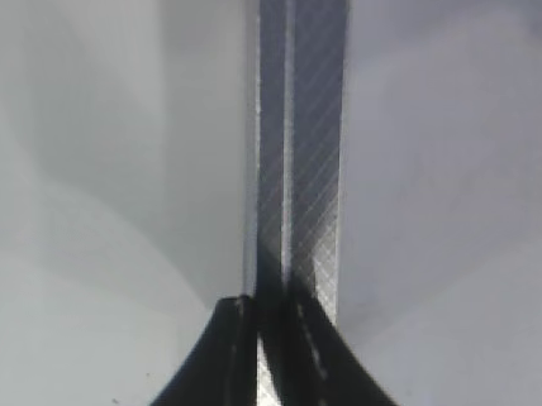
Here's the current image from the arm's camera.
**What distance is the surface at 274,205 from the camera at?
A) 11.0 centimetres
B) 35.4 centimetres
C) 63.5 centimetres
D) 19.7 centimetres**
A

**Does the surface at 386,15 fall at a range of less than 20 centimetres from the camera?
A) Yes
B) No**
A

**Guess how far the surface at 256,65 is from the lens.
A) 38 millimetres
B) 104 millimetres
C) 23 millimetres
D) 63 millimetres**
B

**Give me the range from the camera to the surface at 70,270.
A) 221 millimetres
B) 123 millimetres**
B

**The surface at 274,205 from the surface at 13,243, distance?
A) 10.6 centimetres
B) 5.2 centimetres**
B

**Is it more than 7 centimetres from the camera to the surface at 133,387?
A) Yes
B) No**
A

